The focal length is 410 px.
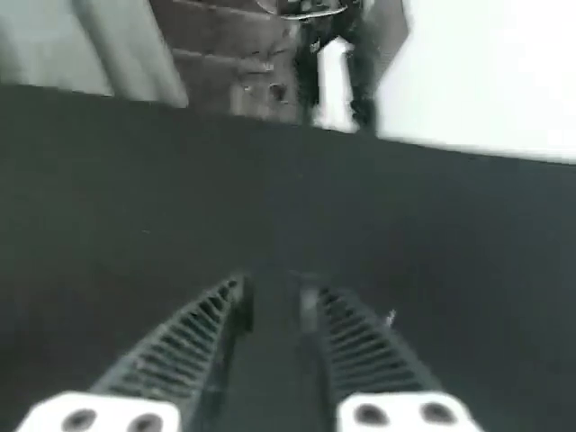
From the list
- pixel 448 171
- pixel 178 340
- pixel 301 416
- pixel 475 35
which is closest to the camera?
pixel 178 340

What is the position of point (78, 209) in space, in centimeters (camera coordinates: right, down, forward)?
(-14.9, -0.2, 30.0)

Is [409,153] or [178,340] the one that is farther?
[409,153]

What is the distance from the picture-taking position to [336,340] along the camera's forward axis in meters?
0.095

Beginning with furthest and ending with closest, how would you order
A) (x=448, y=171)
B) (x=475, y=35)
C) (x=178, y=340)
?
(x=475, y=35) > (x=448, y=171) > (x=178, y=340)

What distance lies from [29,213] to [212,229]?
0.426 ft

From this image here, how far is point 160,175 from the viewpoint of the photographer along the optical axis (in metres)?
0.318

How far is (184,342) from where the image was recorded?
0.097 meters

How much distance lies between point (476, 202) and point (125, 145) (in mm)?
293

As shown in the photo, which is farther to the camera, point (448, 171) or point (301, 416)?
point (448, 171)

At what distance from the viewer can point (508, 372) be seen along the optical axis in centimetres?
30.1

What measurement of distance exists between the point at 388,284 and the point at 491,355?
90 mm

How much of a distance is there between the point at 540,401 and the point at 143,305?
0.295 meters

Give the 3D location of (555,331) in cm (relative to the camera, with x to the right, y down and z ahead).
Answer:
(21.4, 9.4, 31.9)

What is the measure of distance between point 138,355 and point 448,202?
12.07 inches

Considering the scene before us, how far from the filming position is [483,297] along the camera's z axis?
31.7 cm

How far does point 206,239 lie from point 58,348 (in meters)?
0.118

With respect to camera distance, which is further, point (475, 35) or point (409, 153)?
point (475, 35)

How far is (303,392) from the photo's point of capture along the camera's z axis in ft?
0.901

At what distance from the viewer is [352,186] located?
336mm

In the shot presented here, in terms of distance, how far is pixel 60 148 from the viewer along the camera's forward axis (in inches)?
12.38

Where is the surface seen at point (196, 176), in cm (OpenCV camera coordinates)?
(-6.8, -2.7, 32.2)

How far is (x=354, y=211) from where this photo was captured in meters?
0.329
